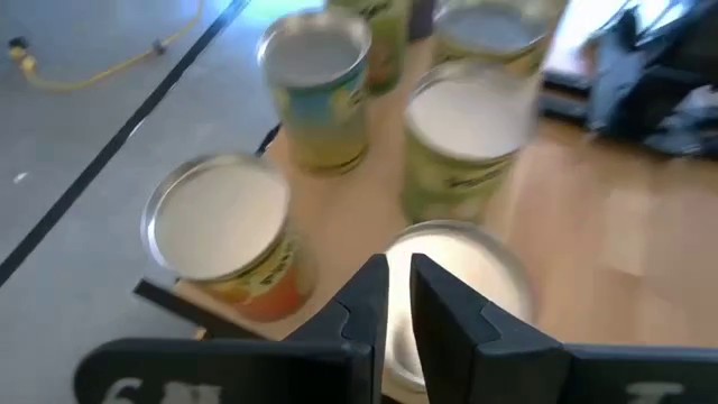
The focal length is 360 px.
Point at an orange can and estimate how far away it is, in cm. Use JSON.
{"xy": [220, 237], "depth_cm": 16.6}
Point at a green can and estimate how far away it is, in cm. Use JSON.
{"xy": [469, 110], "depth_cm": 19.5}
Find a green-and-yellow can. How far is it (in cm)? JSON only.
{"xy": [315, 44], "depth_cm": 22.7}
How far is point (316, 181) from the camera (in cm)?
29.0
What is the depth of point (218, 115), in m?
1.656
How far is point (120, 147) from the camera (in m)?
1.582
